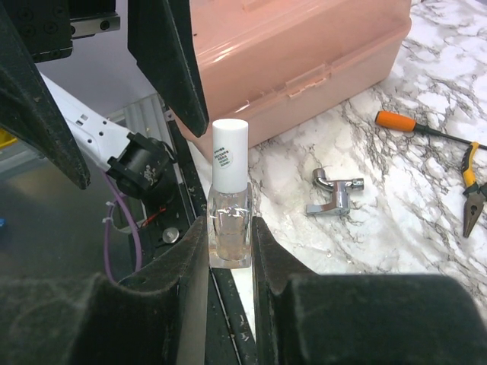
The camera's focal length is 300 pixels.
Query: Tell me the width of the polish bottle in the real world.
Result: ~0.019 metres
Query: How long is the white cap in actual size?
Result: ~0.032 metres
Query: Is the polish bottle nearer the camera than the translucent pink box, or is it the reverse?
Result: the polish bottle
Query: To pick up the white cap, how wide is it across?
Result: ~0.015 metres
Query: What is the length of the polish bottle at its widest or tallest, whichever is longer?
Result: ~0.068 metres
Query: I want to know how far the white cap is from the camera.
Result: ~0.122 metres
